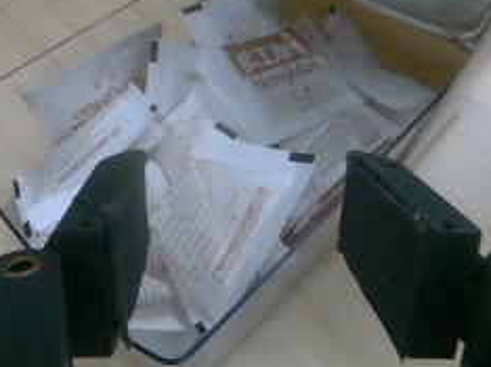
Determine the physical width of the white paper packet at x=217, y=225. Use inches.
approximately 1.5in
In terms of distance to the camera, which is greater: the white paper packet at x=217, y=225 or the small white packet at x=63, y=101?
the small white packet
